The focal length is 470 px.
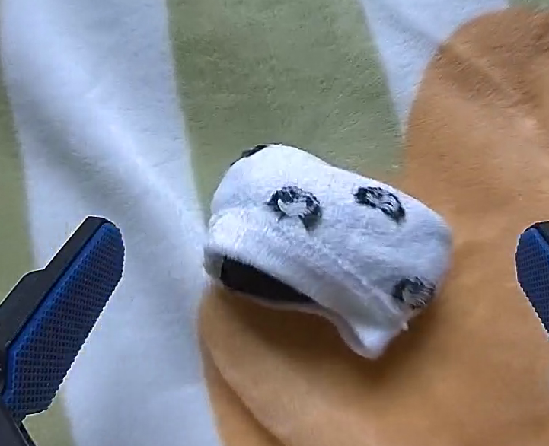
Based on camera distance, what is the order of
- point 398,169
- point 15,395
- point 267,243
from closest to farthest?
1. point 15,395
2. point 267,243
3. point 398,169

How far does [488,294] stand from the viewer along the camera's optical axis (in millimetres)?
144

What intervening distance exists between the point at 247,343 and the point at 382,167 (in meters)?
0.073

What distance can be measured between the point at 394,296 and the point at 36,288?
0.088m

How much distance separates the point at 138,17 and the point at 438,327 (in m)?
0.147

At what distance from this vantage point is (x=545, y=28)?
0.161 m

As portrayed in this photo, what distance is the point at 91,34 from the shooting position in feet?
0.495

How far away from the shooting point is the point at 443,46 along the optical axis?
0.158 m

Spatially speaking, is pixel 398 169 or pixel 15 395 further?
pixel 398 169

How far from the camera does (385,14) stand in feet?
0.520

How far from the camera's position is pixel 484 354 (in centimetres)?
13.9

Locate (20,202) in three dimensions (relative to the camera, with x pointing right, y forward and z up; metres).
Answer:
(-0.086, 0.144, 0.002)

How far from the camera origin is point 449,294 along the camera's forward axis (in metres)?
0.145

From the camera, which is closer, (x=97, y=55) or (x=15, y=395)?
(x=15, y=395)

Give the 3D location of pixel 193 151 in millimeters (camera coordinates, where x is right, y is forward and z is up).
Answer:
(-26, 149, 22)

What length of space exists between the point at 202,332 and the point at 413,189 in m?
0.082

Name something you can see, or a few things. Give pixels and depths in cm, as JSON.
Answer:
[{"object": "striped fleece blanket", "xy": [92, 21], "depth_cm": 15.1}, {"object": "rolled white sock", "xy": [325, 246], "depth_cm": 12.1}]

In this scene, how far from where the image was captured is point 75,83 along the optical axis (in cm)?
14.8
